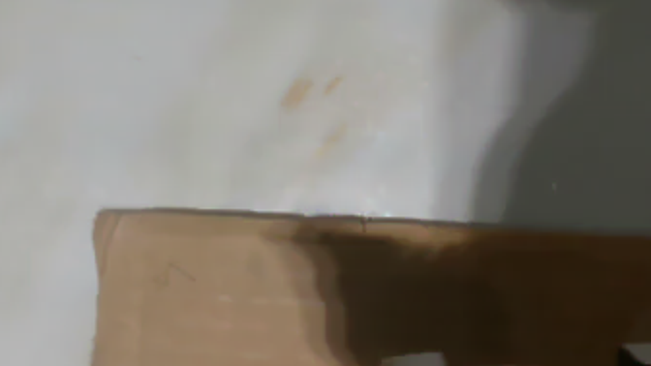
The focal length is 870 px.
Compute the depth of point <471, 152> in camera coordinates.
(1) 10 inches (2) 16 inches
1
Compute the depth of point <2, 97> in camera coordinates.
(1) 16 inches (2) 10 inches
2
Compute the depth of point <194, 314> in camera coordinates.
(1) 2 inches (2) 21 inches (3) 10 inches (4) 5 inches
3
